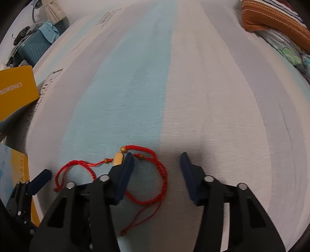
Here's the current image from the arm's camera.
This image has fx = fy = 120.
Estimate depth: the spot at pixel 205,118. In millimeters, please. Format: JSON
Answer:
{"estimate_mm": 135}
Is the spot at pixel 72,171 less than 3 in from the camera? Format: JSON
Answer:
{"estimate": false}
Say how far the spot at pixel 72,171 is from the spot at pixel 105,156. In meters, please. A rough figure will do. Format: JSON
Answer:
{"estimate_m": 0.06}
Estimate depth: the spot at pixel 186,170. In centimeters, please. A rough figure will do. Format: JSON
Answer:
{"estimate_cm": 9}
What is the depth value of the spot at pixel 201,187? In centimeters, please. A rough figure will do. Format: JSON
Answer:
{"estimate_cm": 7}
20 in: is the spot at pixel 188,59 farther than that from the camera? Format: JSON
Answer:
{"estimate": false}
